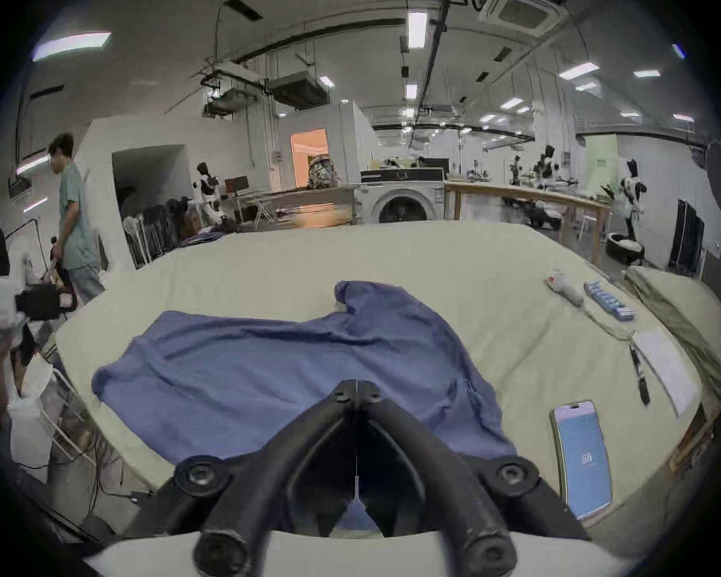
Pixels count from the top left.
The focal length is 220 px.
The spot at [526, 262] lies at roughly 55.2 cm from the camera.
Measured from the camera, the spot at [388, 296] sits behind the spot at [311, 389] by 11.5 cm.
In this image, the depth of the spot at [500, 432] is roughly 17.9 cm.
